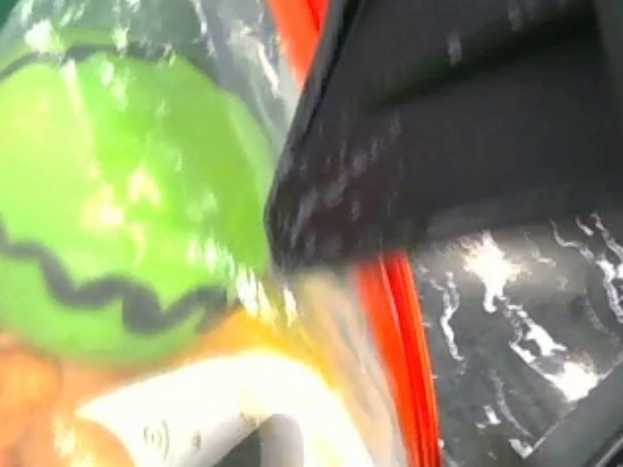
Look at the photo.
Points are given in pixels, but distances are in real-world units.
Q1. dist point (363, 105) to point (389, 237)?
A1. 0.020 m

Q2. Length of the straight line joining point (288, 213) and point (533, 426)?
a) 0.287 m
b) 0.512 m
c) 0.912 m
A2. a)

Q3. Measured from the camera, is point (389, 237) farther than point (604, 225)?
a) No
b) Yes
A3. a)

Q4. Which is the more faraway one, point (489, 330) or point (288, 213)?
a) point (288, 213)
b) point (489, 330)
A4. b)

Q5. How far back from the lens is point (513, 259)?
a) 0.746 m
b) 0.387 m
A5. b)

